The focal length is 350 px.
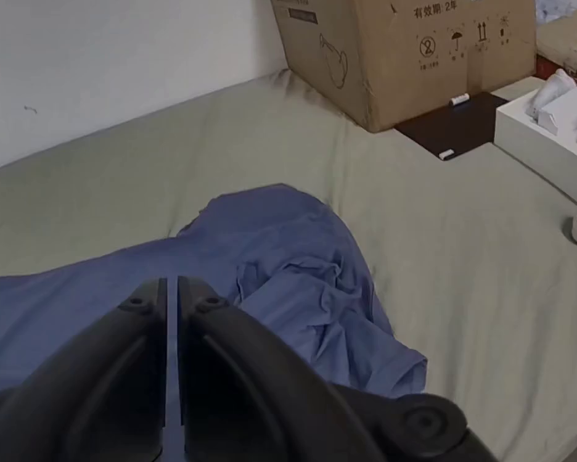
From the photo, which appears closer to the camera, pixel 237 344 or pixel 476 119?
pixel 237 344

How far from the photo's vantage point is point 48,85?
0.899m

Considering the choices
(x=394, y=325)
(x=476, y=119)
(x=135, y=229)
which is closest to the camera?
(x=394, y=325)

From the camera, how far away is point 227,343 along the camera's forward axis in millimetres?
82

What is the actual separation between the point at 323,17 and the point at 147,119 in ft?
2.158

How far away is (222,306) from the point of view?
0.313 ft

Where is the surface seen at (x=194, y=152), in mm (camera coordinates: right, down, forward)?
(-211, -177, 759)

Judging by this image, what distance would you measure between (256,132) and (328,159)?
224mm

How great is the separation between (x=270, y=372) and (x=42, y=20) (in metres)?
1.230

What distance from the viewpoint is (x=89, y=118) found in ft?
3.341

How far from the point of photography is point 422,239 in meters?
0.452

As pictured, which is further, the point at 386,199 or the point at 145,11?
the point at 145,11

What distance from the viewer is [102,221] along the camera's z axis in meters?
0.601

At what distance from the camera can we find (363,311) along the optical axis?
1.194 feet

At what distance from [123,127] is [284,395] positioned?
3.691 feet

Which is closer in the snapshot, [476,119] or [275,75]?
[476,119]

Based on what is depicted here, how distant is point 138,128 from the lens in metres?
0.966

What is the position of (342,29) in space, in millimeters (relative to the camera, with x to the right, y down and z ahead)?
(127, -373, 609)

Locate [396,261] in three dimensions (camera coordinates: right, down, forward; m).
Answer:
(0.134, 0.041, 0.435)

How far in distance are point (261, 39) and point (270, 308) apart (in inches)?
38.61

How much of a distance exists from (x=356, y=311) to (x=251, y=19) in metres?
1.005

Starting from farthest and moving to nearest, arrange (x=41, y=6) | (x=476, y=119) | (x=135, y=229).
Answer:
(x=41, y=6) → (x=476, y=119) → (x=135, y=229)

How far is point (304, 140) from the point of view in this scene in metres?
0.701
